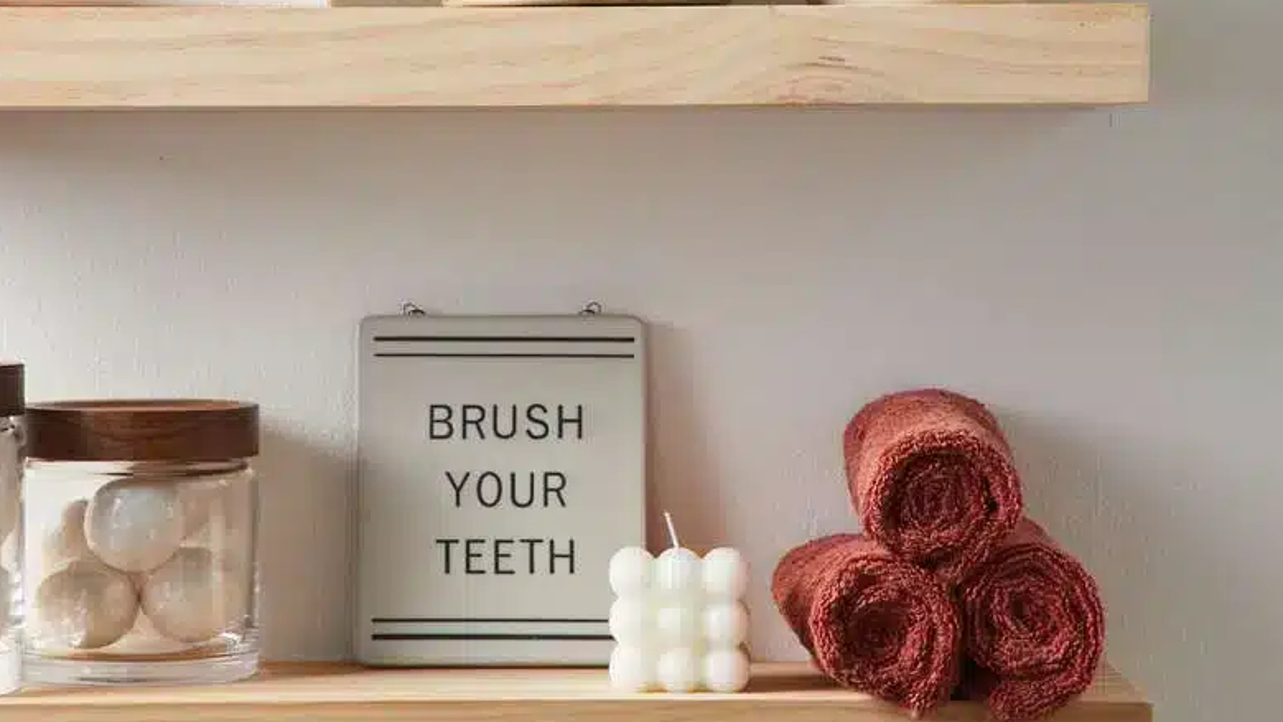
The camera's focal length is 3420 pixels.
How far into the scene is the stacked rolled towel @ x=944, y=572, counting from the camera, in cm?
Looks like 140.6 centimeters.

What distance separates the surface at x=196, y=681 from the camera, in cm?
The depth is 145.3 centimeters.

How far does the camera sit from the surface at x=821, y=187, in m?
That's 1.548 meters.

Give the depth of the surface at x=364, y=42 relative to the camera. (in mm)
About 1422 millimeters.

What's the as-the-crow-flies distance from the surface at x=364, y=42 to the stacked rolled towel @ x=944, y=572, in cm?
I'd say 32.4 centimeters.

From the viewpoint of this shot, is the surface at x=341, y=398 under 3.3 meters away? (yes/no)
Yes

